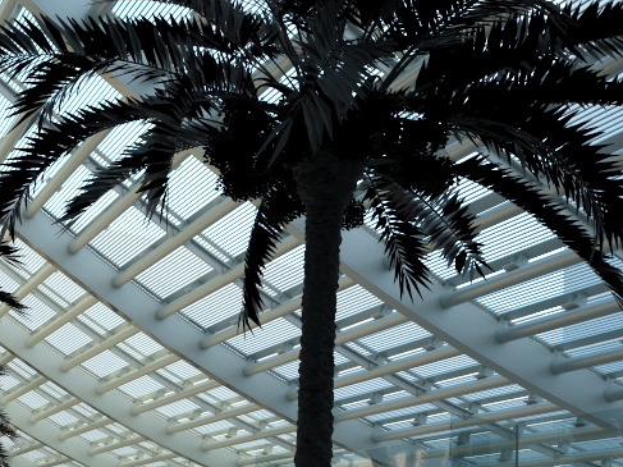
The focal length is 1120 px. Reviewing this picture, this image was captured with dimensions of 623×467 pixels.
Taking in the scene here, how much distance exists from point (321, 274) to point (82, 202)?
252cm

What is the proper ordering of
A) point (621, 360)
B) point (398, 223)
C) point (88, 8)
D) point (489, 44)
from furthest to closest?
point (621, 360) → point (88, 8) → point (398, 223) → point (489, 44)

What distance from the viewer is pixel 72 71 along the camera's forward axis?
8170 mm

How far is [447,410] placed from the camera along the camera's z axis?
1827 centimetres

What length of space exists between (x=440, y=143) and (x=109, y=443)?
2349cm

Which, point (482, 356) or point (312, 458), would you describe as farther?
point (482, 356)

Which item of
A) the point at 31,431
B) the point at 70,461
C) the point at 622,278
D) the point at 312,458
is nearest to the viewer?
the point at 312,458

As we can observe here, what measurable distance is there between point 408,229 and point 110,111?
9.61 ft

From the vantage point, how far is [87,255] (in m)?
19.1

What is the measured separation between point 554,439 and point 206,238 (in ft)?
34.6

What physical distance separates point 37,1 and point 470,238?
6329 millimetres

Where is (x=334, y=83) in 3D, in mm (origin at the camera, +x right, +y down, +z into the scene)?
(111, -769, 5954)

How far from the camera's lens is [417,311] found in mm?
14612

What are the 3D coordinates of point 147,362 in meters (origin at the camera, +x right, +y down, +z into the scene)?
(-3.33, 2.63, 22.40)

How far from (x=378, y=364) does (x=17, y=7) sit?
7690mm

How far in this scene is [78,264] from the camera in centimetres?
1897

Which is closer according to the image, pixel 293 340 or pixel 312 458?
pixel 312 458

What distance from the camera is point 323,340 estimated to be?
7.37 meters

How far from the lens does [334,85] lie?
5950mm

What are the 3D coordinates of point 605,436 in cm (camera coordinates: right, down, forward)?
(169, 118, 658)

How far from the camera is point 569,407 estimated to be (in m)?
15.5

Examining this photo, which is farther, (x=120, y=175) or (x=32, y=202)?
(x=32, y=202)

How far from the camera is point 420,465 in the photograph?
816cm
